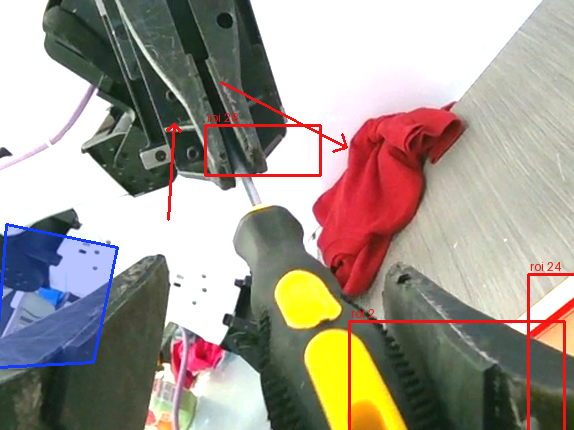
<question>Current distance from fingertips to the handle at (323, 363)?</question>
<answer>5.3 centimeters</answer>
